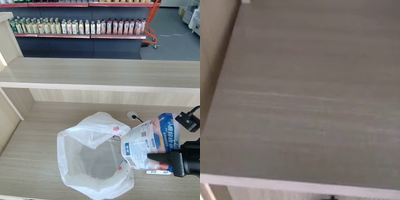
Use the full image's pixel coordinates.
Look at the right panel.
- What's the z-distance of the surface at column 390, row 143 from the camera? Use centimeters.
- 42.9 cm
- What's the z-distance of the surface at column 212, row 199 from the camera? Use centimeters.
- 60.1 cm
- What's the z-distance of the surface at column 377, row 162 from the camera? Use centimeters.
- 41.1 cm
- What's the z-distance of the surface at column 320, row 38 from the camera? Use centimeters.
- 54.8 cm
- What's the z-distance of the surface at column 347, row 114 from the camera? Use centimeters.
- 45.5 cm
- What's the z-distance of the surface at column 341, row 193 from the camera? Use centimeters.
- 39.8 cm
